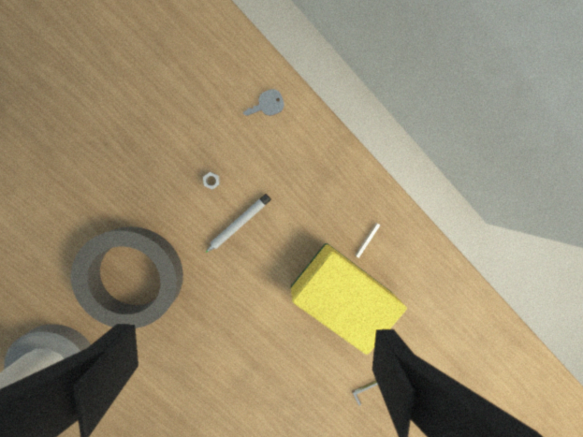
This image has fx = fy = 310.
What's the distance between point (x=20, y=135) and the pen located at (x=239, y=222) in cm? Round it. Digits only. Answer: 24
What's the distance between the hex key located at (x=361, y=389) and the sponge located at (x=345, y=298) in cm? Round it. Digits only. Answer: 14
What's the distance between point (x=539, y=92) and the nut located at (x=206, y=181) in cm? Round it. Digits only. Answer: 61
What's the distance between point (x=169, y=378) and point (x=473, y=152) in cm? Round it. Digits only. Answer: 92
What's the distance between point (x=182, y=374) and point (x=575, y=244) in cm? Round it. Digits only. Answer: 102
